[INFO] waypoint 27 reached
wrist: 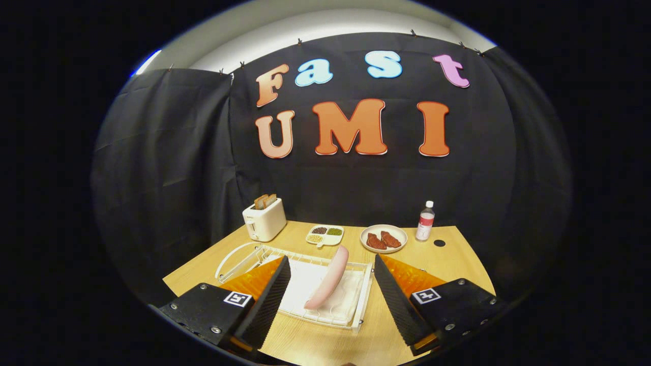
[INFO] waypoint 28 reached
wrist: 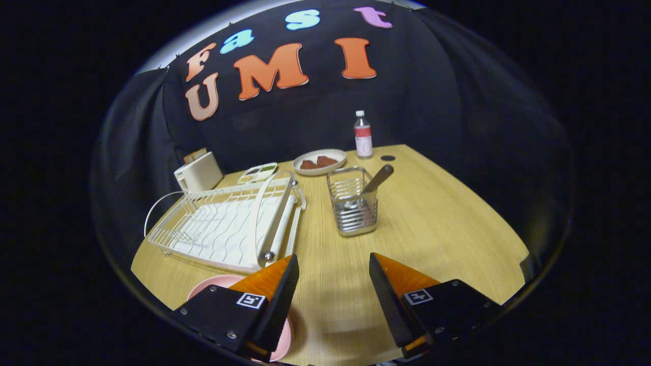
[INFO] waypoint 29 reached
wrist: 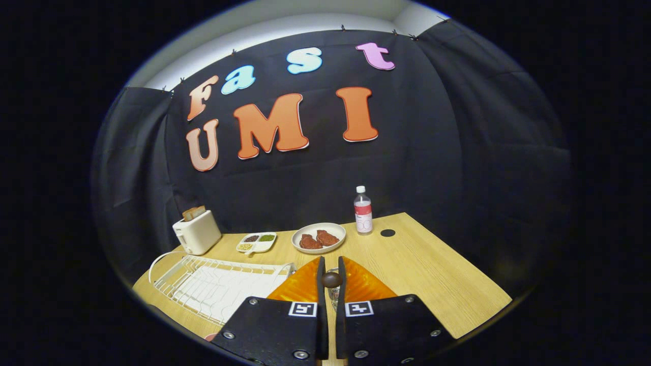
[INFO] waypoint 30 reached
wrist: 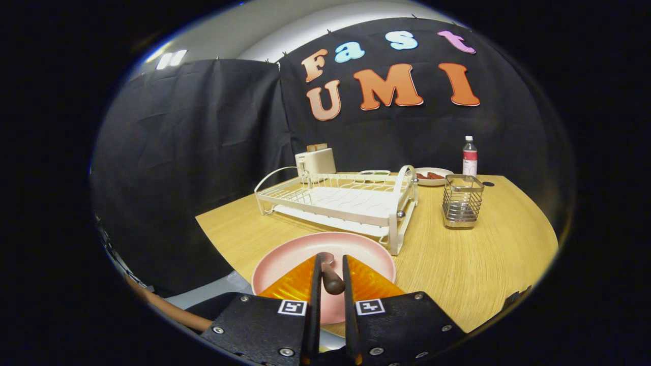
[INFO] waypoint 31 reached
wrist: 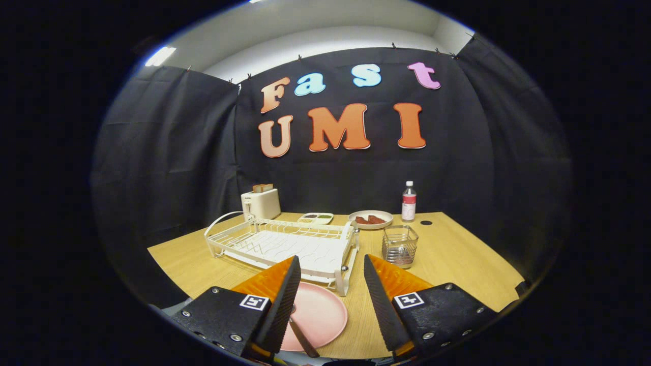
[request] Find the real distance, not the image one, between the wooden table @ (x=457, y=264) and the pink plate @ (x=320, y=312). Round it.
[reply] About 34 centimeters.
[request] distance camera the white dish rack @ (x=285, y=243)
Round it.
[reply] Looks like 48 centimeters.
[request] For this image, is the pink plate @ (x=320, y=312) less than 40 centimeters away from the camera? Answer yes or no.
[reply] Yes
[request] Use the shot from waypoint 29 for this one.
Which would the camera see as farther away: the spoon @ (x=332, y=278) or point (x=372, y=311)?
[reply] The spoon @ (x=332, y=278) is deeper.
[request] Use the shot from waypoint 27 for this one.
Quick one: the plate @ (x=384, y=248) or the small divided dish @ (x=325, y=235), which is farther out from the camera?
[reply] The small divided dish, I'd say.
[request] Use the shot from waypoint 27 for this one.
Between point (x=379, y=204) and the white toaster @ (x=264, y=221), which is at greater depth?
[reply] It's point (x=379, y=204).
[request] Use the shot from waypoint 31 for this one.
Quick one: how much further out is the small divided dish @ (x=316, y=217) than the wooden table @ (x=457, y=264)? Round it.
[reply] It's 47 centimeters deeper.
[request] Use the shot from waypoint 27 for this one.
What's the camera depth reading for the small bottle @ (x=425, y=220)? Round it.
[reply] 55 centimeters.
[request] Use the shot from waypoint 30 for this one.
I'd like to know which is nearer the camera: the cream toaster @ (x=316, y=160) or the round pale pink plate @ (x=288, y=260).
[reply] The round pale pink plate is nearer the lens.
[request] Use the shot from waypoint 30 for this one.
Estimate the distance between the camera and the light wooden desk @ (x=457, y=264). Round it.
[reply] Depth: 17 centimeters.
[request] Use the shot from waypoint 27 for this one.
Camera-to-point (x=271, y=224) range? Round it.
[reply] 65 centimeters from the camera.
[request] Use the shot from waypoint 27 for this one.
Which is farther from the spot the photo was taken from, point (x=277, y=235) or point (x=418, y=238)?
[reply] Farther: point (x=277, y=235)
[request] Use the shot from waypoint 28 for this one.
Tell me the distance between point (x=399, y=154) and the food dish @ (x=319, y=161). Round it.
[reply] About 30 centimeters.
